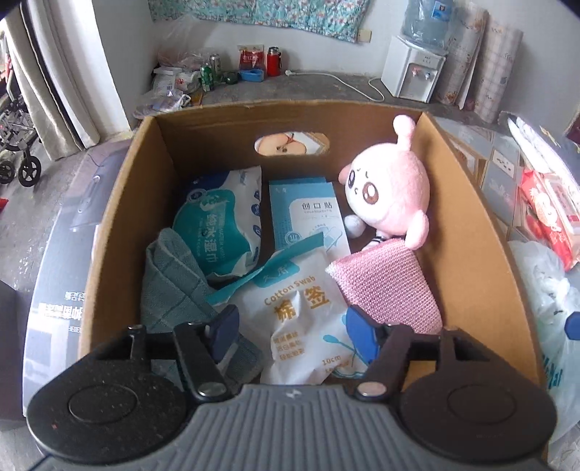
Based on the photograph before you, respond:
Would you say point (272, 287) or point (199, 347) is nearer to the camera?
point (199, 347)

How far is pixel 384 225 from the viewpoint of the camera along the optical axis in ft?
0.782

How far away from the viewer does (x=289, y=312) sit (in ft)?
0.634

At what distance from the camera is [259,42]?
48.91 inches

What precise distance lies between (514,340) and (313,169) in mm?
264

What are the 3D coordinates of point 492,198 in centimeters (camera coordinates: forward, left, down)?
(34.9, -32.2, -8.1)

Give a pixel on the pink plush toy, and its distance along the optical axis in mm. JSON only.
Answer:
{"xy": [392, 196], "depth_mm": 225}

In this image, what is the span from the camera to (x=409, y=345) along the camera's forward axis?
0.081m

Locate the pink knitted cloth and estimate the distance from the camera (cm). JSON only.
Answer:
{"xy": [392, 286], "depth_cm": 22.6}

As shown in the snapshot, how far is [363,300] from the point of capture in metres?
0.216

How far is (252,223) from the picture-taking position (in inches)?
9.51

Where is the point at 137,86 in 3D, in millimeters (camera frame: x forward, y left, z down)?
(1046, 810, -836)

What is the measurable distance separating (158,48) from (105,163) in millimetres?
1289

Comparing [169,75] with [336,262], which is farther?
[169,75]

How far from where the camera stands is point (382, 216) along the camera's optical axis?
23.3cm

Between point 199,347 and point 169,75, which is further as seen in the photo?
point 169,75

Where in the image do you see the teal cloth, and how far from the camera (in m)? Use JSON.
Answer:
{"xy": [170, 286], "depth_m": 0.188}

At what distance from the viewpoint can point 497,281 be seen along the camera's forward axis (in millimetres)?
165

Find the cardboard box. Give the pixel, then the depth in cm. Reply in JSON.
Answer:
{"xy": [120, 217], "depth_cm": 17.0}

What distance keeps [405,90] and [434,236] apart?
1.457m

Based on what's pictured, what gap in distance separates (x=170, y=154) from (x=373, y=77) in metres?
1.654
